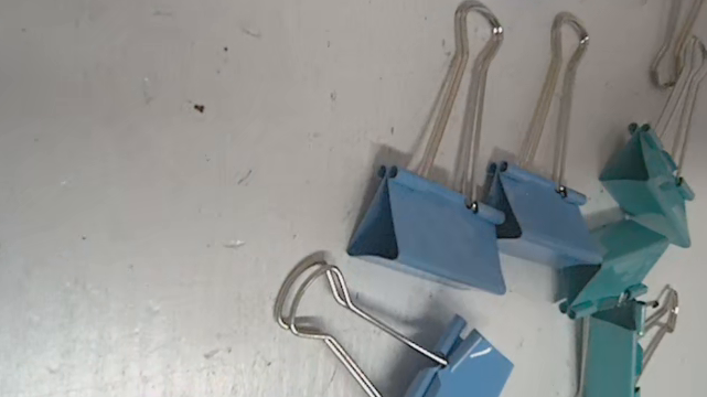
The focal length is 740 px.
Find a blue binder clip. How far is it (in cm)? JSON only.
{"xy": [426, 228], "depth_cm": 21.3}
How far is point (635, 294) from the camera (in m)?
0.301
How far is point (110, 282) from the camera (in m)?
0.165
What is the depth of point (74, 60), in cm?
15.2
